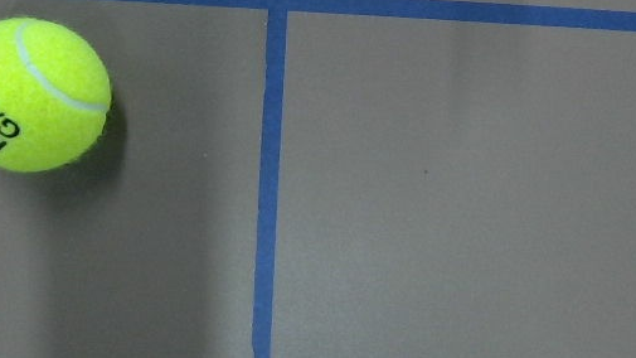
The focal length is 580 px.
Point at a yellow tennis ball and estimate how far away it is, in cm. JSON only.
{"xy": [24, 85], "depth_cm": 23.7}
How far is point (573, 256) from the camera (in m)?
0.31
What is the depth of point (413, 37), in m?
0.30
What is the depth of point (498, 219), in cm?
31.1
